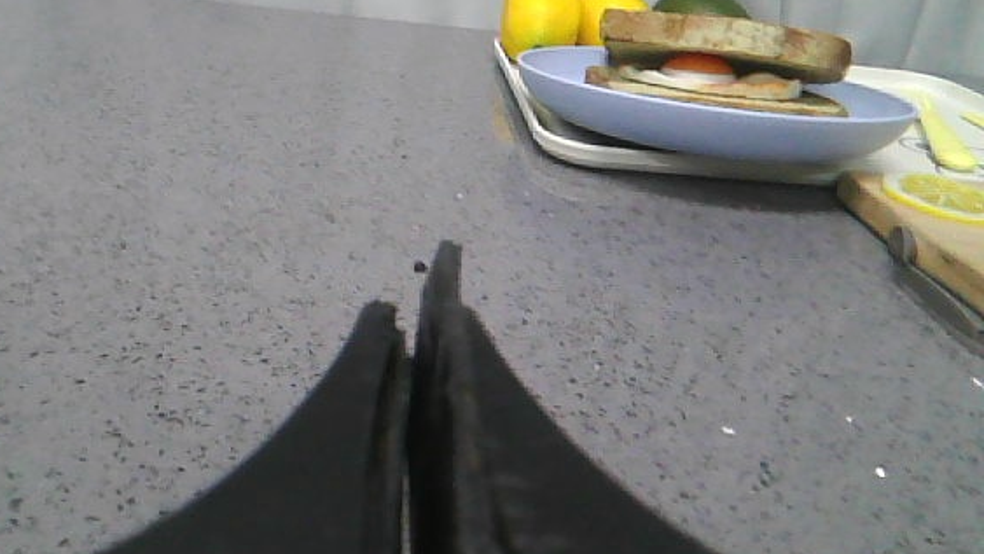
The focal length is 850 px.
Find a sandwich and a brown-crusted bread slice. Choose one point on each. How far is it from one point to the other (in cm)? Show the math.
Sandwich: at (710, 60), depth ≈ 49.8 cm
Brown-crusted bread slice: at (644, 39), depth ≈ 49.4 cm
Difference across the image ≈ 4.1 cm
Depth difference = 49.8 − 49.4 = 0.4 cm
Straight-line distance = √(difference across the image² + depth difference²) = √(4.1² + 0.4²) = 4.1 cm
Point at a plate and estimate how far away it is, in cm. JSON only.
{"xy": [663, 123], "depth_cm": 42.5}
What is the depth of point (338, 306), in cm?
31.2
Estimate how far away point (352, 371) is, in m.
0.100
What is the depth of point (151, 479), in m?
0.223
